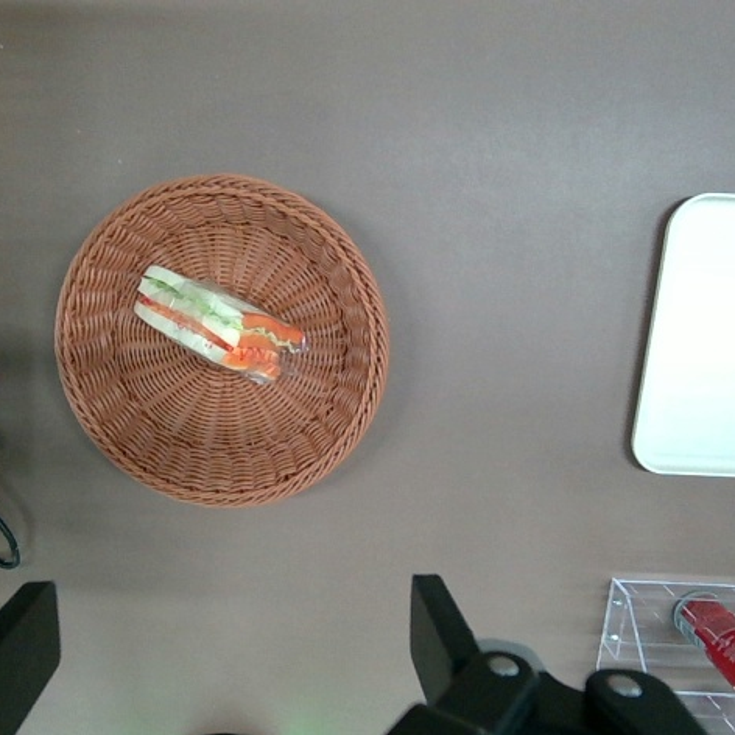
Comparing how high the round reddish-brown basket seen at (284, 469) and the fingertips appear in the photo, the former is higher.
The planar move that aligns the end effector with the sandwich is 6.8 cm to the left and 4.6 cm up.
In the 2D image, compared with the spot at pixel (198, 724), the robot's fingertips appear higher.
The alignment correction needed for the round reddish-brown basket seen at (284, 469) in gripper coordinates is 1.8 cm to the left and 9.7 cm down.
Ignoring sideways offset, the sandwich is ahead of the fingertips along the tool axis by 33.5 cm.
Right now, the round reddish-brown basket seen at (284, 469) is 40.7 cm from the gripper tips.
